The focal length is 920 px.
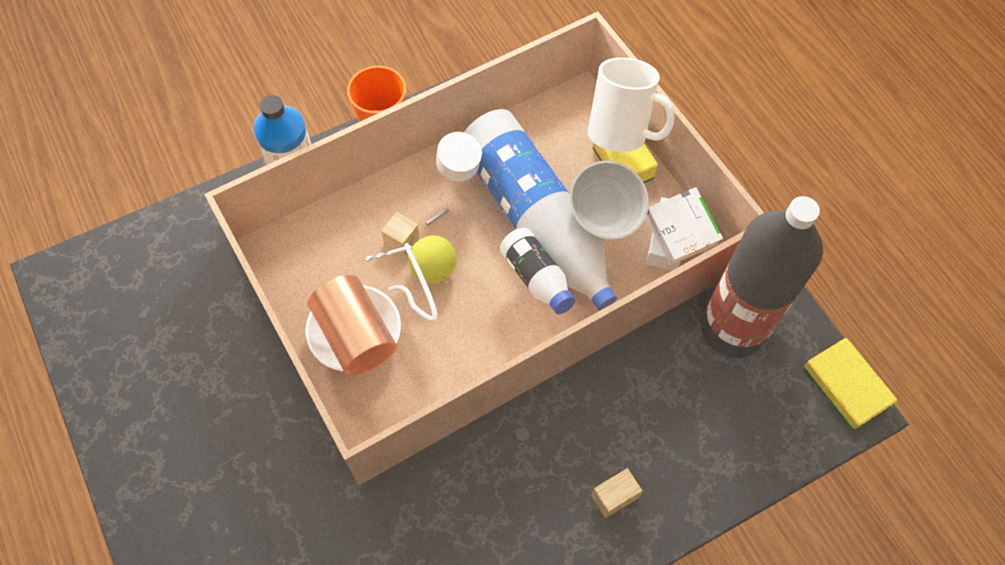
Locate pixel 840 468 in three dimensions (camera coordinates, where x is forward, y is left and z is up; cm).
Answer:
(195.4, -71.8, -39.4)

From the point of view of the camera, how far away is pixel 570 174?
52.28 inches

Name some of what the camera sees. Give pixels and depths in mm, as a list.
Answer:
- bottle (763,278): 1012 mm
- bowl (608,199): 1217 mm

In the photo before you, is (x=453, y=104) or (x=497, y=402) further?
(x=453, y=104)

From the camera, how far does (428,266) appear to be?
1.199 meters

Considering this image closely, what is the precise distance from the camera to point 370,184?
4.324ft

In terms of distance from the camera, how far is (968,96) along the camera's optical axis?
7.822ft

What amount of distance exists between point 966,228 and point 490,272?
148.5 centimetres

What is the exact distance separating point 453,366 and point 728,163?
1.321 metres

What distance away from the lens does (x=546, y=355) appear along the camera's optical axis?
110.7cm

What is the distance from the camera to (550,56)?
1.324 meters

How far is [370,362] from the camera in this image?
1149mm

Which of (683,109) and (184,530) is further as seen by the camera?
(683,109)

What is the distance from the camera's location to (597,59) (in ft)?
4.476

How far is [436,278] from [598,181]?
0.816 ft

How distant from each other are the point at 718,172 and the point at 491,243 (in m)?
0.321

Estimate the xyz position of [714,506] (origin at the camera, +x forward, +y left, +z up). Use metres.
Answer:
(1.124, -0.260, -0.274)

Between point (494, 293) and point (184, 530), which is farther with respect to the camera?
point (494, 293)
